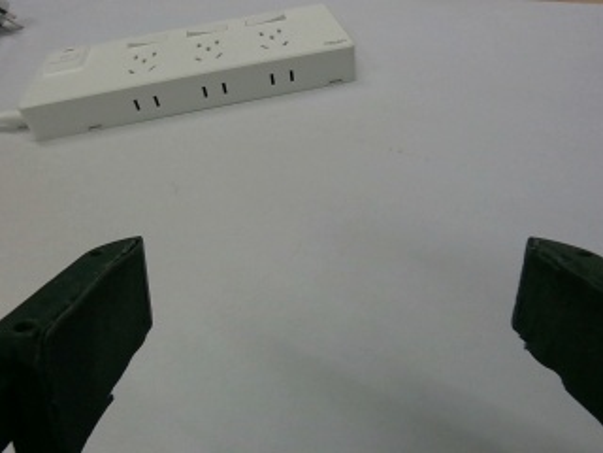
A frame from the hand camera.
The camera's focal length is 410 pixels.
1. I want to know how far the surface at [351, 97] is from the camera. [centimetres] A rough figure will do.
approximately 26 cm
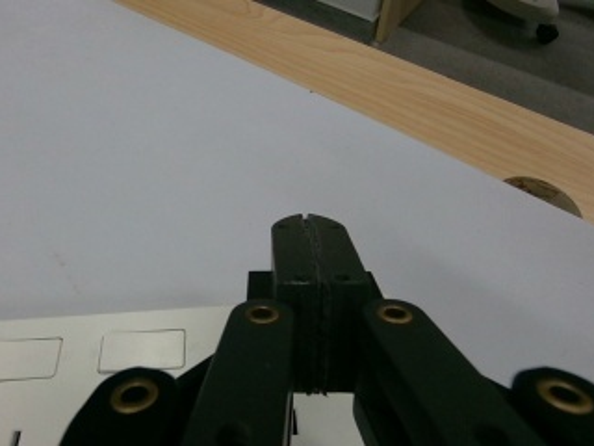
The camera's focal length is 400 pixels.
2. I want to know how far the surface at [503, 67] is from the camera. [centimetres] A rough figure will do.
approximately 136 cm
